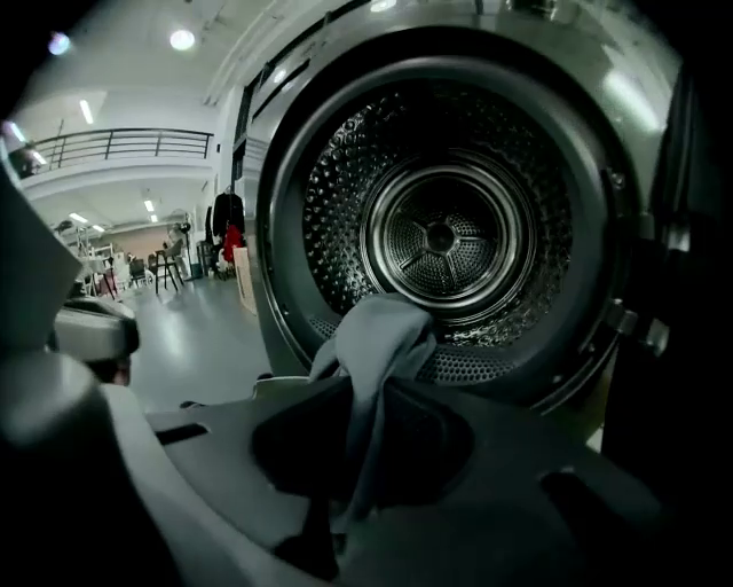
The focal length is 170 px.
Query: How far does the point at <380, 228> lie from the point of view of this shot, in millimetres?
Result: 637 millimetres
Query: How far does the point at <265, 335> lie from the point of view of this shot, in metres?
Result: 0.343 metres
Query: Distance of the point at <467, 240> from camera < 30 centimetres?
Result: No
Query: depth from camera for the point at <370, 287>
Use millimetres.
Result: 652 millimetres
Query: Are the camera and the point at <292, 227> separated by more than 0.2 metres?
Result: Yes
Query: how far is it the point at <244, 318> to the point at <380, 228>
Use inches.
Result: 43.8 inches
